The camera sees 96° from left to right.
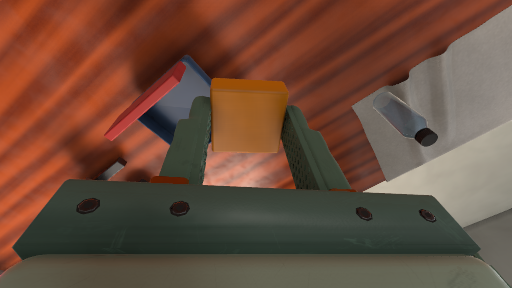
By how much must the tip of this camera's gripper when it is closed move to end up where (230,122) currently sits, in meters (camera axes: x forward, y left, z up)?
(-0.011, 0.010, -0.006)

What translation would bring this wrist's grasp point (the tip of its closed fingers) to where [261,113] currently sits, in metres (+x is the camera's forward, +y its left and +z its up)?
(-0.012, -0.009, -0.001)

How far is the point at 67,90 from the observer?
1.238 feet

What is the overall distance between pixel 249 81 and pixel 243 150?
44 mm

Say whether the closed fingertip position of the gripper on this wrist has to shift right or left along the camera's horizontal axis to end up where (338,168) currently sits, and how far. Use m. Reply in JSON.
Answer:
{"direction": "right", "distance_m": 0.042}

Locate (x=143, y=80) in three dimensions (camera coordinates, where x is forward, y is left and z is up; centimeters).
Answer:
(37.9, 18.3, 10.3)

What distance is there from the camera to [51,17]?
31.8cm

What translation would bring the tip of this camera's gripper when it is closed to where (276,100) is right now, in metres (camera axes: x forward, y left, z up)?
(-0.017, -0.018, 0.006)

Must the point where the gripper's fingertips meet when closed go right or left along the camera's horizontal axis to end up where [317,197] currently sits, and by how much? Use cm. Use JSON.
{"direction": "right", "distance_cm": 2.4}

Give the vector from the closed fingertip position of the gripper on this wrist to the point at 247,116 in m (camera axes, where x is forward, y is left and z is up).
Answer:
(-0.012, -0.001, -0.003)

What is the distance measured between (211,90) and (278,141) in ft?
0.18

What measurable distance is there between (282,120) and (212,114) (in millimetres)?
42

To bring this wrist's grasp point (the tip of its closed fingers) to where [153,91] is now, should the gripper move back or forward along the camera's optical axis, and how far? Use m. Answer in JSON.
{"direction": "forward", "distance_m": 0.123}

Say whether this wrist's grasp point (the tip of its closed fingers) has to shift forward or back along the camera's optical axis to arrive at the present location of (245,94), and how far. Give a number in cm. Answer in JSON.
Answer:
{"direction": "back", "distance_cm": 2.0}

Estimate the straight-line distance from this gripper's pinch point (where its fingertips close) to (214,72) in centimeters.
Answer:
25.7

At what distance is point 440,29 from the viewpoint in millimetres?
373

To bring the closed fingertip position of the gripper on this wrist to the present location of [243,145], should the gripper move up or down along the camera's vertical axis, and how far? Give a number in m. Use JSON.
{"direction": "down", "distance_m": 0.020}

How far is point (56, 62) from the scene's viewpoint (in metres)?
0.35

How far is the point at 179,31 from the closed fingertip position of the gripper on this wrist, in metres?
0.26

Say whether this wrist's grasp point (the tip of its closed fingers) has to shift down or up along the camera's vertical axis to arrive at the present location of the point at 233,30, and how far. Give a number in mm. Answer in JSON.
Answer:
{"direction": "up", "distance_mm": 150}
